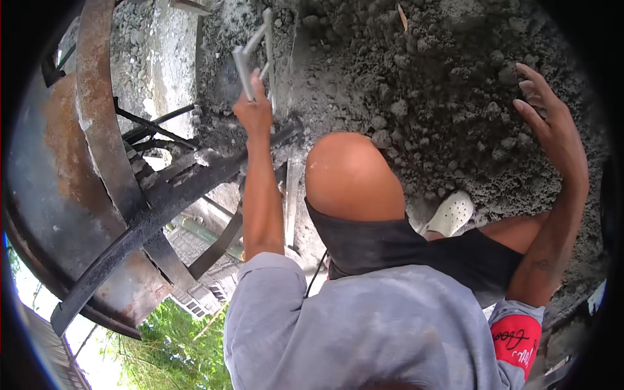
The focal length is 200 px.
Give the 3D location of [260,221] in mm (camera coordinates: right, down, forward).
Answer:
(-93, 29, 358)

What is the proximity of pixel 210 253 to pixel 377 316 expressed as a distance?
55.8cm

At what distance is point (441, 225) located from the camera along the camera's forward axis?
1.605 feet

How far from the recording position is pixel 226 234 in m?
0.64

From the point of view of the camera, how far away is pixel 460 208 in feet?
1.50

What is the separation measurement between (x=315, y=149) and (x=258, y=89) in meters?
0.18

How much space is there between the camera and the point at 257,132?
349 millimetres

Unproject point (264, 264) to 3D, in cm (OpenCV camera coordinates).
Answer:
(-6.8, 8.4, 27.5)

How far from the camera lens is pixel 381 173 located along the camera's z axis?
0.20 meters

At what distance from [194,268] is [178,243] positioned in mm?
1261

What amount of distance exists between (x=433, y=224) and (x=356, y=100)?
0.43 m

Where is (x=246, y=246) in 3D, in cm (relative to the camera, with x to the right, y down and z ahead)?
(-12.2, 7.6, 35.6)

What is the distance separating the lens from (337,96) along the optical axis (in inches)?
20.65

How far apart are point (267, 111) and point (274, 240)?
0.787 feet

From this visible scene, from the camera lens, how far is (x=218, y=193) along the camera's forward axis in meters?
1.15

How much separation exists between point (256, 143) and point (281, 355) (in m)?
0.35

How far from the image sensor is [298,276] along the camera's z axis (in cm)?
28.1

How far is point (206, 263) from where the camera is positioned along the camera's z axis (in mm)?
554
